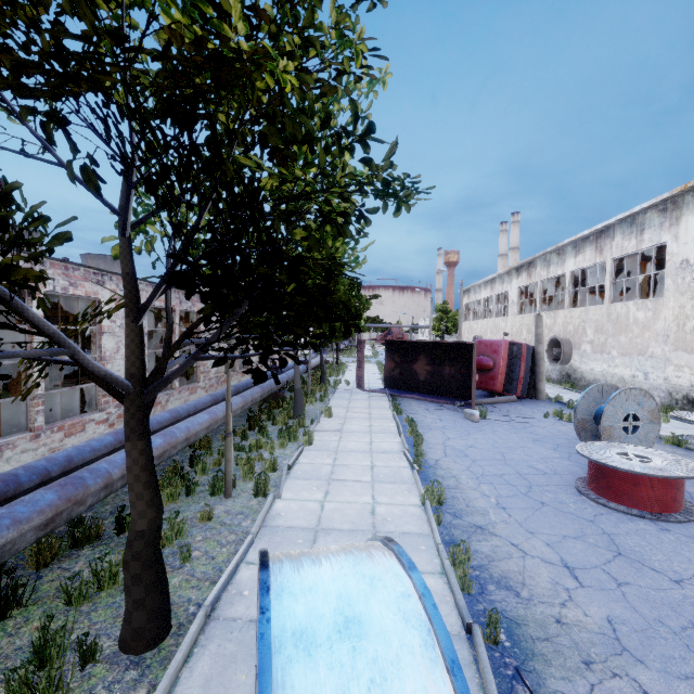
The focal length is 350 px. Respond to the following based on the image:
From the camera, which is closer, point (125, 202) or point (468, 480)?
point (125, 202)

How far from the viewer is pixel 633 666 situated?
12.0 ft

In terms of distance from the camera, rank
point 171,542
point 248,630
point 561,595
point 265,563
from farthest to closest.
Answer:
point 171,542, point 561,595, point 248,630, point 265,563

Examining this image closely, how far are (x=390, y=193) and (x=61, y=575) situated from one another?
21.5 feet

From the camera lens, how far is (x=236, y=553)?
203 inches

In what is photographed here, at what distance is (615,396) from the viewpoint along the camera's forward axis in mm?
9539

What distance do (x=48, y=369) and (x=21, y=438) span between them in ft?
59.7

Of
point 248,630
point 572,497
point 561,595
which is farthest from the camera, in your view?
point 572,497

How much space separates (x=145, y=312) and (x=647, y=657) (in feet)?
21.6

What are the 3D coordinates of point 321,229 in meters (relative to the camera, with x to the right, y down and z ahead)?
(-0.27, -1.26, 3.70)

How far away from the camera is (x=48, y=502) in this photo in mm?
4438

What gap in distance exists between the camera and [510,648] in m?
3.82

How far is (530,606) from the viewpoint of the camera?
14.5ft

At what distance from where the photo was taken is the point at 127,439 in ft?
12.2

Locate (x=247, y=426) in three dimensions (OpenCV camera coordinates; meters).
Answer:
(-3.46, 2.78, 12.09)

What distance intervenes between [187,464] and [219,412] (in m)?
1.50

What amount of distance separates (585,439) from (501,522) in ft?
19.2

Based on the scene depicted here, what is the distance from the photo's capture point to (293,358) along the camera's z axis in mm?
4012

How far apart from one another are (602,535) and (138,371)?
25.3 ft

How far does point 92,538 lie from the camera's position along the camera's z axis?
560 centimetres

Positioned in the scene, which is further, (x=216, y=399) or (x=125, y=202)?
(x=216, y=399)

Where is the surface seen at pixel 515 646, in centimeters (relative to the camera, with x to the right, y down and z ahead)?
(187, 332, 385)

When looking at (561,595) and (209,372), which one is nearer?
(561,595)
